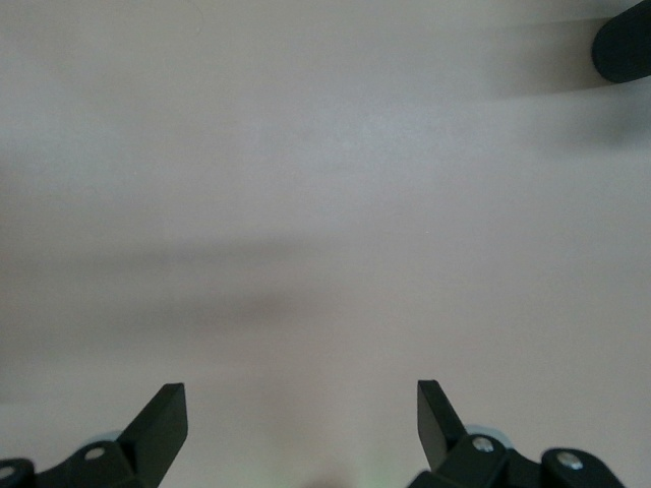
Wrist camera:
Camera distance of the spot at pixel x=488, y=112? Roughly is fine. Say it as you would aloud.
Five hundred eighty-nine millimetres.
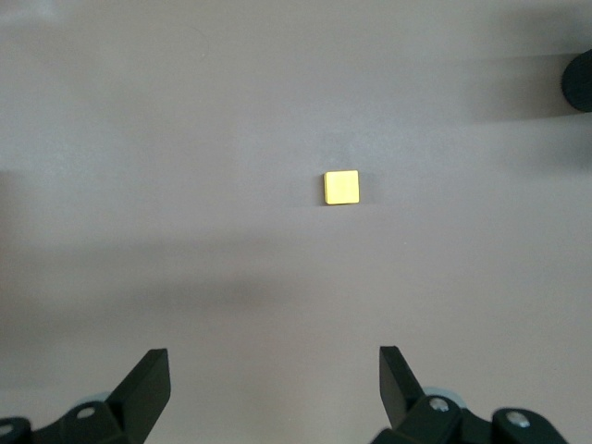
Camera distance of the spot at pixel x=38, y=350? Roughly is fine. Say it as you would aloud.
Six hundred thirty millimetres.
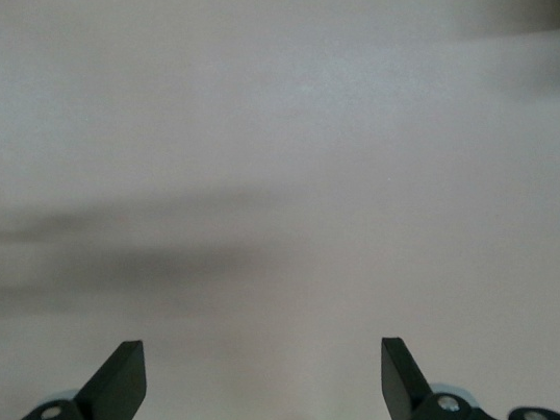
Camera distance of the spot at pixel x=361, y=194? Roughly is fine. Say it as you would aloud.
Six hundred ten millimetres.
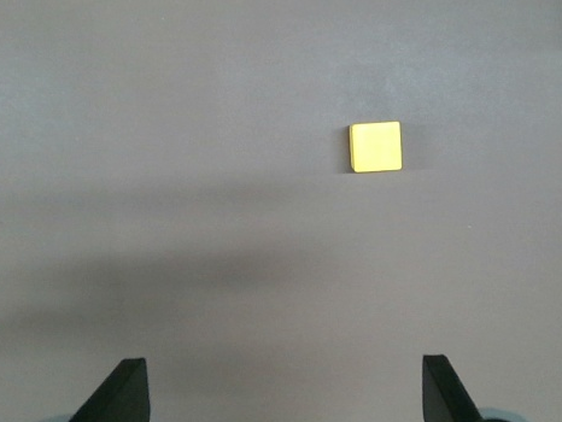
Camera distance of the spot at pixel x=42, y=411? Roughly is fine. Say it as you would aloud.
Six hundred four millimetres.
